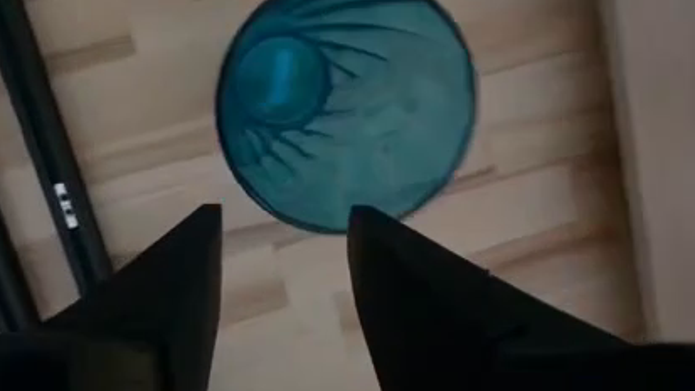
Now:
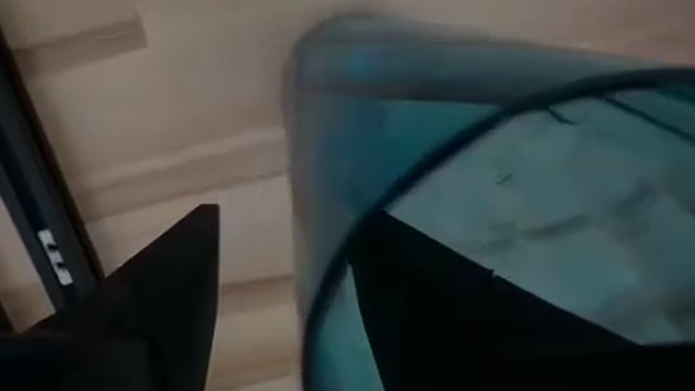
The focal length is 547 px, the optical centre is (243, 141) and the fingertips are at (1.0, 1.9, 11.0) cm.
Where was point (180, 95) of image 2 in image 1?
[160, 88]
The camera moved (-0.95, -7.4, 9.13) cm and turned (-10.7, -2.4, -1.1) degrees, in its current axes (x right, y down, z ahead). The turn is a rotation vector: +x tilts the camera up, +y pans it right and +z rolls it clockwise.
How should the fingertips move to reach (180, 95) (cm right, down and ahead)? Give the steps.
Match in image 1: (160, 88)
Lens distortion: small
With the camera's turn undone = (160, 88) rotated by (10.7, 2.4, 1.1) degrees = (183, -19)
Disparity in y = -19 - 95 = -114 px
Pixels from centre = -19 - 141 = -160 px
Depth = (focal length * move down - pixels from centre * move ahead) / disparity = (547 * (-7.4) - (-160) * 9.13) / (-114) = (-4047.8 - (-1460.8)) / (-114) = -2587 / (-114) = 22.7 cm
Right of the camera = (x - centre x) * depth / focal length = (180 - 243) * 22.7 / 547 = -2.6 cm
Down from the camera = (y - centre y) * depth / focal length = (95 - 141) * 22.7 / 547 = -1.9 cm
Offset = (right, down, depth) - fingertips = (-2.6, -1.9, 22.7) - (1.0, 1.9, 11.0) = (-3.6, -3.8, 11.7) cm
If I closed now, would that point be between the fingertips? no
